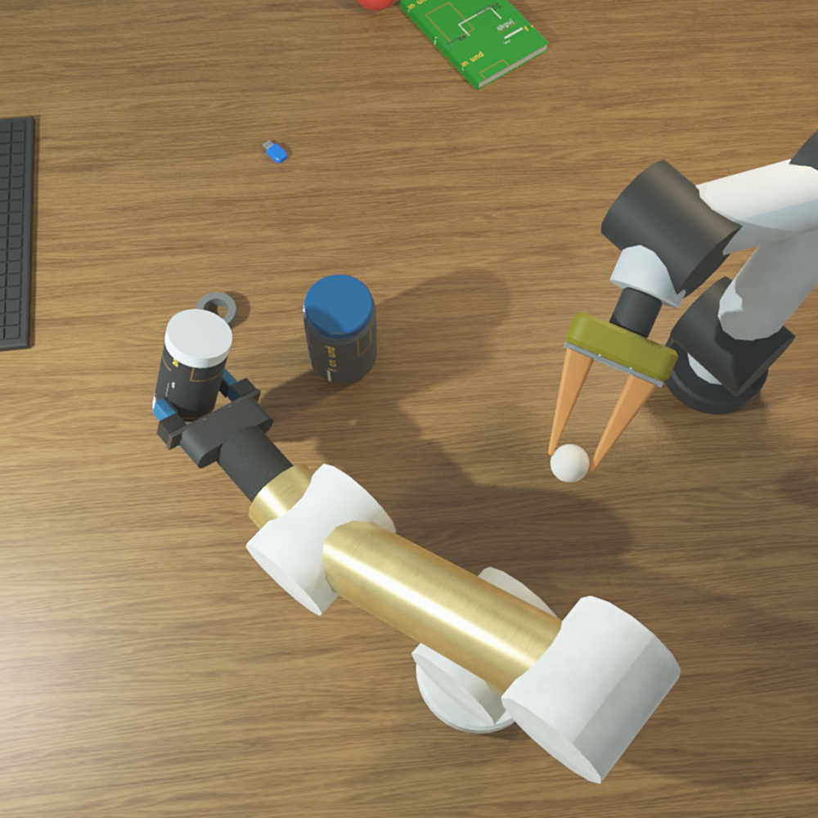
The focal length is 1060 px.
The jar at pixel (340, 328) has a depth from the camera of 1.21 m.
The camera depth at the bottle at pixel (193, 362) is 1.08 m.
The camera depth at the spot at (746, 253) is 1.42 m.
